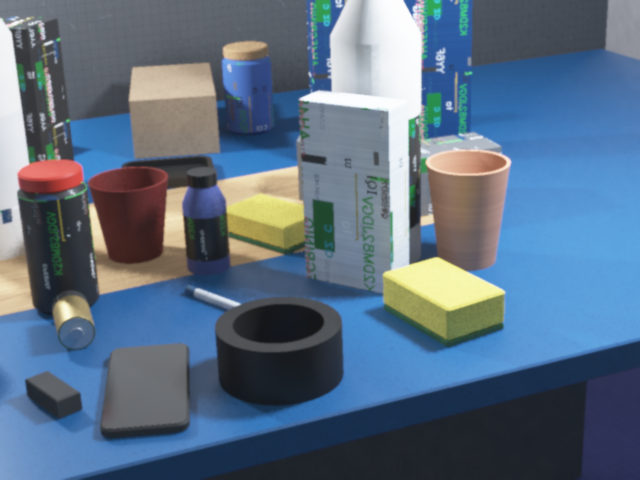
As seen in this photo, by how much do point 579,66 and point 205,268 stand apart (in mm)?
1035

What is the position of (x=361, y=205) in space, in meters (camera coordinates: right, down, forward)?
(0.040, -0.033, 1.083)

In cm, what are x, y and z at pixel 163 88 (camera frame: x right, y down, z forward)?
(-21.7, -21.0, 157.5)

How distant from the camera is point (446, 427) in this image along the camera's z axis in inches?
88.36

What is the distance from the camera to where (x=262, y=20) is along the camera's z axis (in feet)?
5.973

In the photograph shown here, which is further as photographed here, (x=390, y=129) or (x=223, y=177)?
(x=223, y=177)

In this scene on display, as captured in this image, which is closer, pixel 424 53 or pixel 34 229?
pixel 34 229

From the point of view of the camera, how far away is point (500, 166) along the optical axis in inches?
45.45

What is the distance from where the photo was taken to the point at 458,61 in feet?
4.785

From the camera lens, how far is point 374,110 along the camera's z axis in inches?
40.95

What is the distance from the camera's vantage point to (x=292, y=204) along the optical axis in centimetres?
126.0

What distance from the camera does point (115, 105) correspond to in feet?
5.813

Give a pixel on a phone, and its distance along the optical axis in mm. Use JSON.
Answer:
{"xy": [147, 391], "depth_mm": 922}

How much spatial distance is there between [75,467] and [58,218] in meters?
0.285

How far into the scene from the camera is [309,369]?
0.905m

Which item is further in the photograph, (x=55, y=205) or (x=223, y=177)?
(x=223, y=177)

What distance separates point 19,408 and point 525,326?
0.446m

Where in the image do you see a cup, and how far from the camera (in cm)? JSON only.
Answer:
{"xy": [467, 205], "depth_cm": 111.5}

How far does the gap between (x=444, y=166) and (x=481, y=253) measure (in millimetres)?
100
